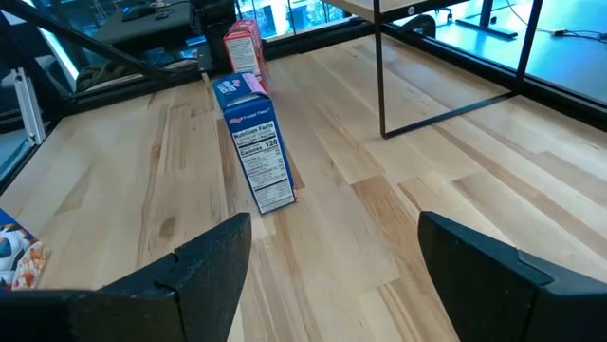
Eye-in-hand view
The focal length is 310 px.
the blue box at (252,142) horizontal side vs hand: left
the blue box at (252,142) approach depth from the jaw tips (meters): 0.163
